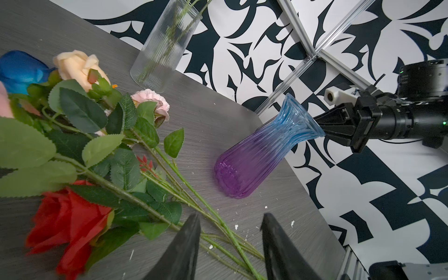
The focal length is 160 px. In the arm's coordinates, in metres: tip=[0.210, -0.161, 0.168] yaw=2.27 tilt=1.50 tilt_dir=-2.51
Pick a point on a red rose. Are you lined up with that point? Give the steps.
Red rose: pixel (70, 218)
Spot straight below the gripper: below the picture
Offset right in the picture ≈ -0.080 m
Offset up in the picture ≈ 0.021 m
Picture right, in the arm's axes = (cos(yaw), sin(yaw)) = (cos(2.27), sin(2.27)) = (-0.644, 0.765)
Picture up, in the arm's axes = (-sin(yaw), cos(yaw)) = (-0.765, -0.644)
Move = offset right · picture right + offset up · picture up = -0.080 · (-0.644, 0.765) + 0.021 · (-0.765, -0.644) = (0.035, -0.075) m
Goal = tip + move = (0.210, -0.161) + (0.035, -0.075) = (0.245, -0.236) m
Distance to move = √(0.035² + (-0.075)²) = 0.083 m
Lined up (within 0.02 m)? 0.083 ≥ 0.02, so no
